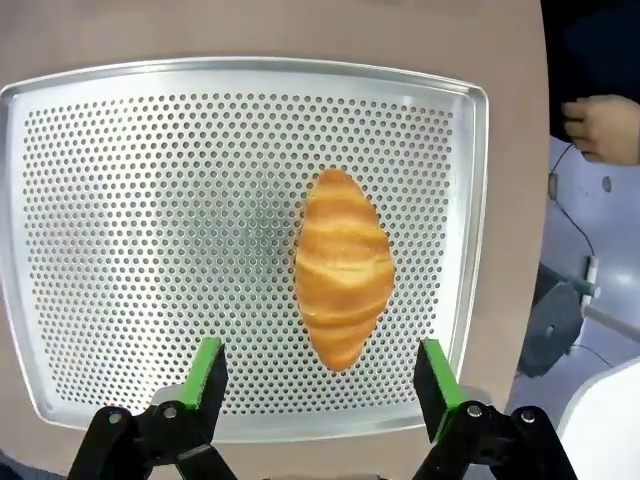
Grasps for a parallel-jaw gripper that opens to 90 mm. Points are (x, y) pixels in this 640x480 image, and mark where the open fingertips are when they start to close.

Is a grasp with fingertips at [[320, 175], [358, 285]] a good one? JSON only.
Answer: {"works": false, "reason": "finger_hits_object"}

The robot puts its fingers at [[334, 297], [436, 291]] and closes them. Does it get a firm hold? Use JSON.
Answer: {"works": false, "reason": "finger_hits_object"}

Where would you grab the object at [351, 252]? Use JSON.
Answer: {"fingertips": [[280, 276], [400, 271]]}

